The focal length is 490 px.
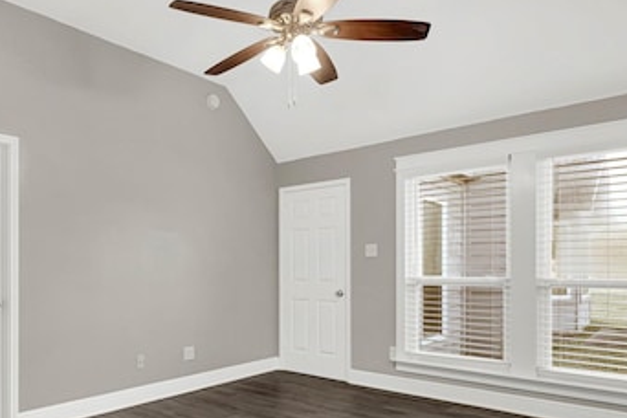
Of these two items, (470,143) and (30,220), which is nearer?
(30,220)

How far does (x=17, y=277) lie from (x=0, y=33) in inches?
70.0

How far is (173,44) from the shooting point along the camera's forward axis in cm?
434

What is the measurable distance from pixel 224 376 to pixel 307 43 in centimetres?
353

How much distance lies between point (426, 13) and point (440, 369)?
3.02 meters

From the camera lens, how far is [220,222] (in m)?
5.15

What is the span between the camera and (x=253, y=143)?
5.69 m

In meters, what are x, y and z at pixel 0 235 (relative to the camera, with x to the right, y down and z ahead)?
(-2.32, 0.20, 3.37)

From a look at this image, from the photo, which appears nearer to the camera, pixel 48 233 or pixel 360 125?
pixel 48 233

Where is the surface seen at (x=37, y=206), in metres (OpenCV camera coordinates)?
(-2.13, -0.02, 3.55)

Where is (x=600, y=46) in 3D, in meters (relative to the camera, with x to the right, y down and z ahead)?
(1.94, -1.08, 3.84)

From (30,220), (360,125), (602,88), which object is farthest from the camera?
(360,125)

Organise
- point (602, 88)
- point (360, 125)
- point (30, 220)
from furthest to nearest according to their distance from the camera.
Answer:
point (360, 125) → point (602, 88) → point (30, 220)

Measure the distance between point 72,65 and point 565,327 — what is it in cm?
451

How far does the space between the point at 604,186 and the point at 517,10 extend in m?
1.50

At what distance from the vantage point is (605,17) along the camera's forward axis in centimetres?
366

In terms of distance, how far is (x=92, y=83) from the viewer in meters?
4.03

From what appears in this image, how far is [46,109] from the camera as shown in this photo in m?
3.70

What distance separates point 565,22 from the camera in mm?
3751

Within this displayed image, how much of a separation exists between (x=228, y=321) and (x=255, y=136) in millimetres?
2138

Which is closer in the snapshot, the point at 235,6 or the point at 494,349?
the point at 235,6

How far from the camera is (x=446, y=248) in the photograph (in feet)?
16.0

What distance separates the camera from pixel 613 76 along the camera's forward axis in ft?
13.1
